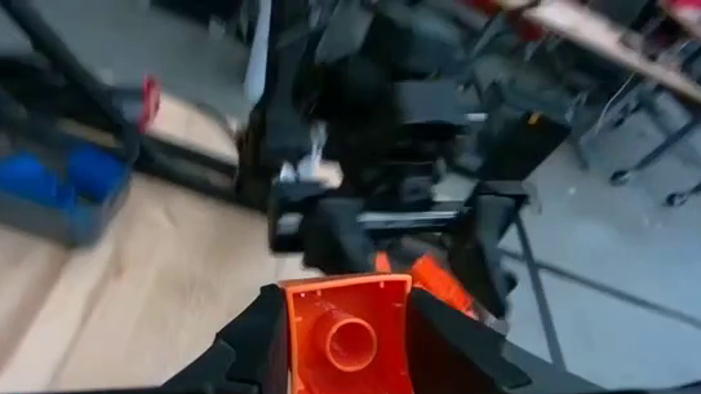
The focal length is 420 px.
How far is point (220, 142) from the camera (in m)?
0.686
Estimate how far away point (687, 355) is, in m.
2.270
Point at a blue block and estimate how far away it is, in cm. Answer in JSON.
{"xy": [97, 172], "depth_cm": 50.5}
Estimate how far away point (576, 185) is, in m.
2.987
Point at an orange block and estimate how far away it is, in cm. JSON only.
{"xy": [347, 310], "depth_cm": 10.1}
